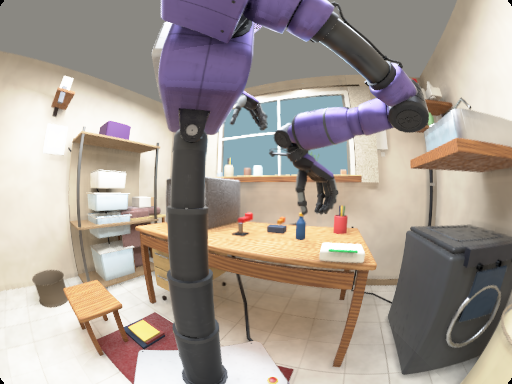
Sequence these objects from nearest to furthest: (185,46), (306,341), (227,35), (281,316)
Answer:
(227,35), (185,46), (306,341), (281,316)

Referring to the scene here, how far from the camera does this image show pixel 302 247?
1065mm

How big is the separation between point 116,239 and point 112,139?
1362 mm

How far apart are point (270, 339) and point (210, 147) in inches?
95.58

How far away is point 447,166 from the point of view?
2.486 ft

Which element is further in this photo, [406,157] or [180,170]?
[406,157]

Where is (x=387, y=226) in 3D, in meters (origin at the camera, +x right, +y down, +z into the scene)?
(1.491, 0.391, 1.783)

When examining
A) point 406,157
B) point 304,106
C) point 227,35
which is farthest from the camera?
point 304,106

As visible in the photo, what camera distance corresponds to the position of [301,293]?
1838 millimetres

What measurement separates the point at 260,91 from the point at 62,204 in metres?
2.99

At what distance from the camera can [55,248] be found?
4.151 feet

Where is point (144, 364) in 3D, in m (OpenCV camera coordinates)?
(-0.517, 0.799, 0.512)

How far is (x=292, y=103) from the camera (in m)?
2.20

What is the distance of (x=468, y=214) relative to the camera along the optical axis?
0.89 m

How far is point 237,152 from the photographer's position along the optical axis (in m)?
2.51

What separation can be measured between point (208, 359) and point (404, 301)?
4.304 ft

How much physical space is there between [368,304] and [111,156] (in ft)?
11.49

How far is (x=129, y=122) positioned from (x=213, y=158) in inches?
56.61

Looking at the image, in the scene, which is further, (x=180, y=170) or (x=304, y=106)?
(x=304, y=106)

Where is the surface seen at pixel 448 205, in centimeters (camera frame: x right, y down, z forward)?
(198.4, 13.9, 124.4)

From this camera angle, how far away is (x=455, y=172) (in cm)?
110.9

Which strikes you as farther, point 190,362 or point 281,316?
point 281,316

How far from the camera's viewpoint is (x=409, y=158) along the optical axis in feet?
5.47
